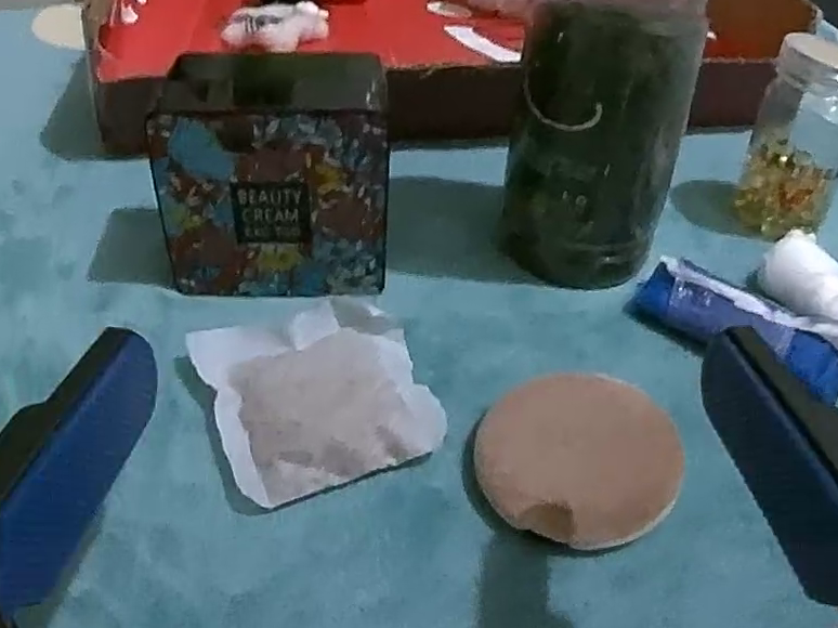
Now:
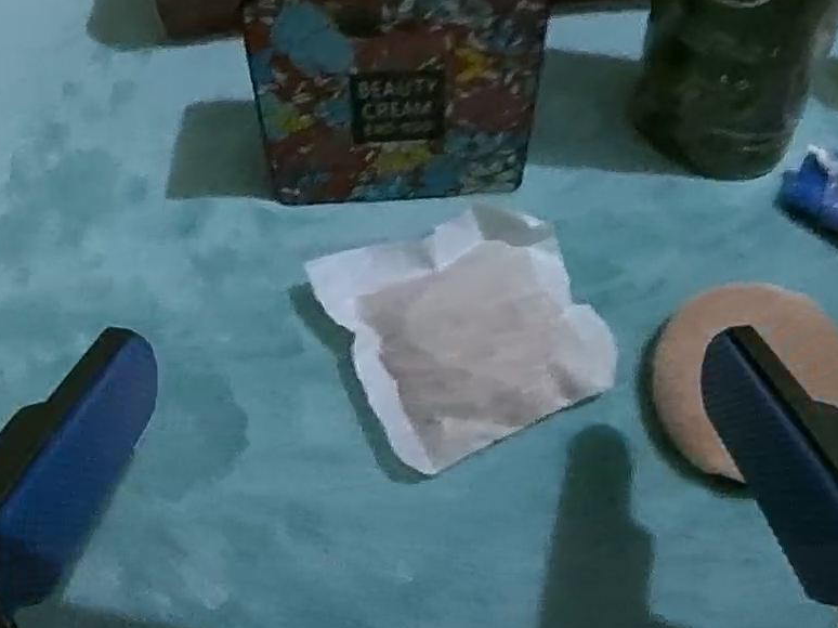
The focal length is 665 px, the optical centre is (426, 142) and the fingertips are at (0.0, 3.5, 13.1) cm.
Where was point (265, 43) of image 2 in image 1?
[163, 153]
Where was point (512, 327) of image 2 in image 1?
[347, 395]
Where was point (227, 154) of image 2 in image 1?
[142, 251]
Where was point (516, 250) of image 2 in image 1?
[364, 337]
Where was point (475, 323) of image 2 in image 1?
[316, 389]
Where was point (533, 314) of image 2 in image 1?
[367, 386]
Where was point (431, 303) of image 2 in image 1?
[282, 372]
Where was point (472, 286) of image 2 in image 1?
[320, 361]
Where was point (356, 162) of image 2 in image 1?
[240, 260]
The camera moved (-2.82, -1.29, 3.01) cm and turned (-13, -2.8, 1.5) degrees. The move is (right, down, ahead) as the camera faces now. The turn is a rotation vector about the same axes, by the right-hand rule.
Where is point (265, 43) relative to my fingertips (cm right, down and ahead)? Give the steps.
Match in image 1: (163, 153)
Lens distortion: too large to triangulate
Estimated depth ~ 14.1 cm
Right of the camera = (x - centre x) * depth / focal length = (265 - 426) * 14.1 / 665 = -3.4 cm
Down from the camera = (y - centre y) * depth / focal length = (43 - 142) * 14.1 / 665 = -2.1 cm
From the fingertips = (right, down, depth) - fingertips = (-3.4, -2.1, 14.1) - (0.0, 3.5, 13.1) = (-3.4, -5.6, 1.0) cm
If I closed now, would that point be between the fingertips? no
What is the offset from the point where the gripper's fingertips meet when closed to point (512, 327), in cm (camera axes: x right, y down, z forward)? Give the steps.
Match in image 1: (347, 395)
Lens distortion: small
Without the rotation = (347, 395) rotated by (13, 2.8, -1.5) degrees = (388, 234)
Parallax in x = 388 - 512 = -124 px
Pixels from centre = 388 - 426 = -38 px
Depth = (focal length * move right - pixels from centre * move ahead) / parallax = (665 * (-2.82) - (-38) * 3.01) / (-124) = (-1875.3 - (-114.38)) / (-124) = -1760.92 / (-124) = 14.2 cm
Right of the camera = (x - centre x) * depth / focal length = (512 - 426) * 14.2 / 665 = 1.8 cm
Down from the camera = (y - centre y) * depth / focal length = (327 - 142) * 14.2 / 665 = 4.0 cm
From the fingertips = (right, down, depth) - fingertips = (1.8, 4.0, 14.2) - (0.0, 3.5, 13.1) = (1.8, 0.5, 1.1) cm
If I closed now, would that point be between the fingertips? maybe
